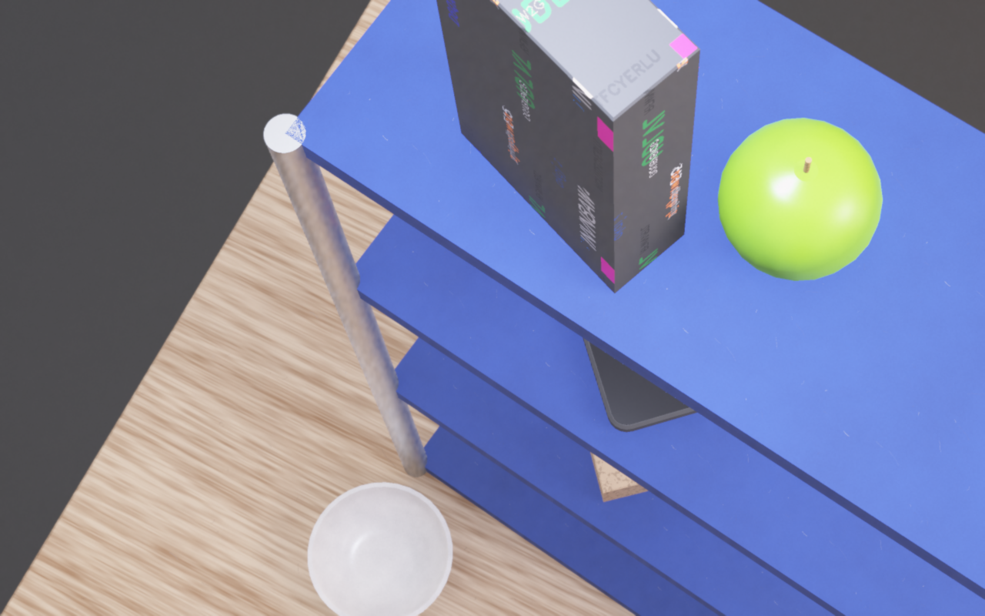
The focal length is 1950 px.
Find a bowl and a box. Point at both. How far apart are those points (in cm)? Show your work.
Bowl: pixel (380, 552), depth ≈ 135.9 cm
Box: pixel (582, 117), depth ≈ 67.0 cm
Offset across the image ≈ 26.0 cm
Depth offset = 135.9 - 67.0 = 68.9 cm
Distance = √(offset across the image² + depth offset²) = √(26.0² + 68.9²) = 73.6 cm
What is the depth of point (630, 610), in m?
1.334
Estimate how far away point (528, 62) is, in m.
0.678
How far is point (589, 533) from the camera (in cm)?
134.4
